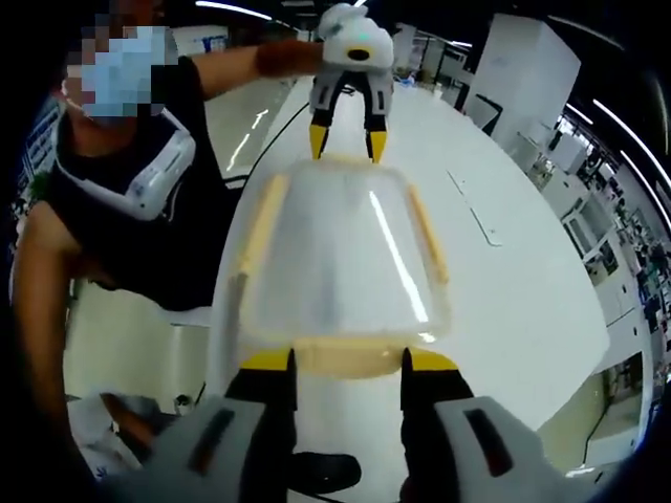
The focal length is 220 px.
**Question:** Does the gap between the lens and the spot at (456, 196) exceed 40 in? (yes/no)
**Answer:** no

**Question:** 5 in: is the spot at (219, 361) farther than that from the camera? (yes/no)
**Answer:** yes

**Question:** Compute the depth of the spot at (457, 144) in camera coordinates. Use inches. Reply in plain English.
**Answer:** 31.0 in from the camera.

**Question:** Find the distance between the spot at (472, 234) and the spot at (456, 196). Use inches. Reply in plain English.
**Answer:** Best guess: 5.3 in.

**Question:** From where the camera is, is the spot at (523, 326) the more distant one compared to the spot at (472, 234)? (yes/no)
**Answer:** no

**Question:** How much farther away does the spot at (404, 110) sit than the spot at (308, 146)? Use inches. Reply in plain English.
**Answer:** I'd say 14.3 in.

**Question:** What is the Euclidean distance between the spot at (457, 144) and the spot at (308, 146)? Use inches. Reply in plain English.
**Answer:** My estimate is 25.4 in.

